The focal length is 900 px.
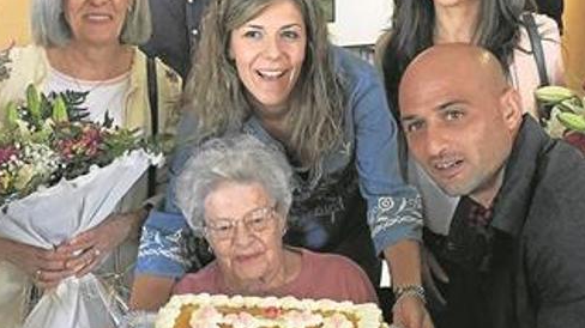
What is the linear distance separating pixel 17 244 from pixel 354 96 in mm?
796

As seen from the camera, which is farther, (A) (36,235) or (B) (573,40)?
(B) (573,40)

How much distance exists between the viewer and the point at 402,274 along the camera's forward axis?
1871mm

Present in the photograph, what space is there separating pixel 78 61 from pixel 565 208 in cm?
122

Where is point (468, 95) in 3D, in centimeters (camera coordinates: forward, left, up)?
(157, -30, 12)

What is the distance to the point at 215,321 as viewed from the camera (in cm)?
153

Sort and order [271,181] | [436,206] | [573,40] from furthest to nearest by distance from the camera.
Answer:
[573,40] > [436,206] > [271,181]

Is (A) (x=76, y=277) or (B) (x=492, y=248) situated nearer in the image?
(B) (x=492, y=248)

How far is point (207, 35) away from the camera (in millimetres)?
1932

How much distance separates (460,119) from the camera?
1.57 meters

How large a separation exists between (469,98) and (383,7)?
3.02 metres

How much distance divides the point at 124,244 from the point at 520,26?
3.80ft

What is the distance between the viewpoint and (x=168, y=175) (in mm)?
2021

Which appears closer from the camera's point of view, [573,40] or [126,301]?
[126,301]

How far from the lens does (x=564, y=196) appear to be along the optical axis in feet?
4.66

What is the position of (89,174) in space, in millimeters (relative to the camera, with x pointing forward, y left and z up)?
(1747, 395, -20)

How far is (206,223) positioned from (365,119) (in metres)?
0.44

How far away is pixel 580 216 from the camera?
1.40 meters

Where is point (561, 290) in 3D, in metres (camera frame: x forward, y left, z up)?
(1.40, -0.41, -0.19)

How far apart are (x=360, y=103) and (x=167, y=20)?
2.74ft

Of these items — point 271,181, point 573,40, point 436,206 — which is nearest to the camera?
point 271,181

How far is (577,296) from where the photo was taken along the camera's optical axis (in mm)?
1390

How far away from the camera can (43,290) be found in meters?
1.96
